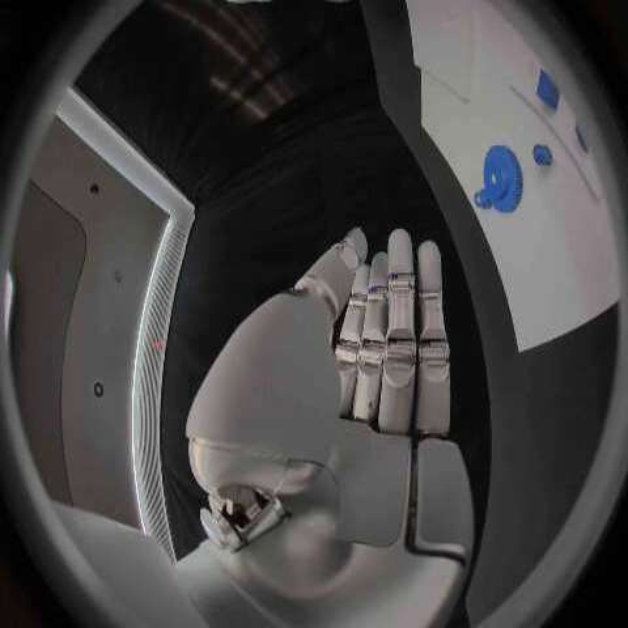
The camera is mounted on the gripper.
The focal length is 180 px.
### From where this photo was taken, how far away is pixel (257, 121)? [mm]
951 millimetres

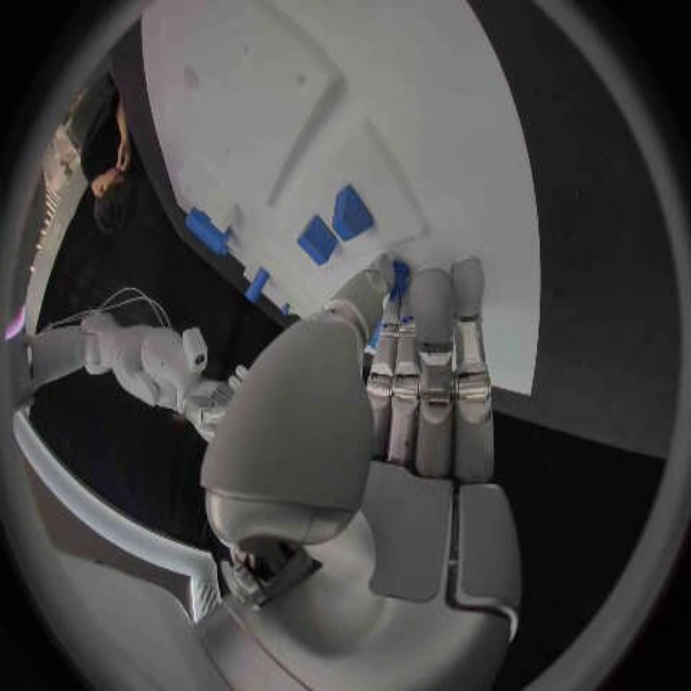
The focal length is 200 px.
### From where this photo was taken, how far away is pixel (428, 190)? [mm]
73 millimetres

